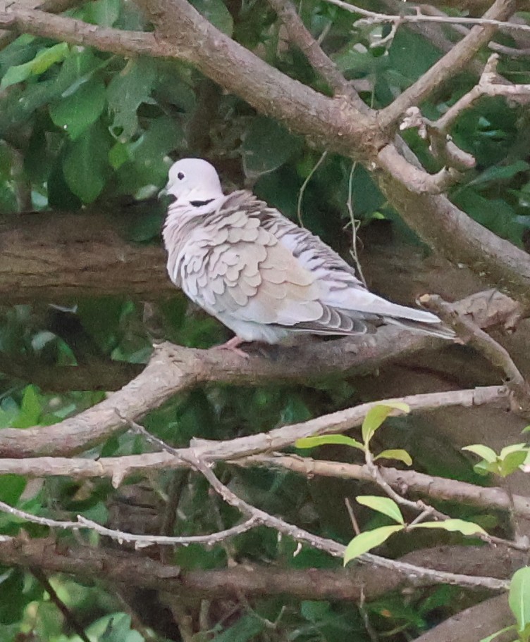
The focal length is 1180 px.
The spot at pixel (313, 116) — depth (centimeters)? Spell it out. one hundred twelve centimetres
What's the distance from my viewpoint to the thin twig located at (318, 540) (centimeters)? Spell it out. ninety-two centimetres
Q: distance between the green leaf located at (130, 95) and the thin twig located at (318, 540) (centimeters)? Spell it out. fifty-two centimetres
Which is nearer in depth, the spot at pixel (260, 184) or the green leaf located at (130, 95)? the green leaf located at (130, 95)
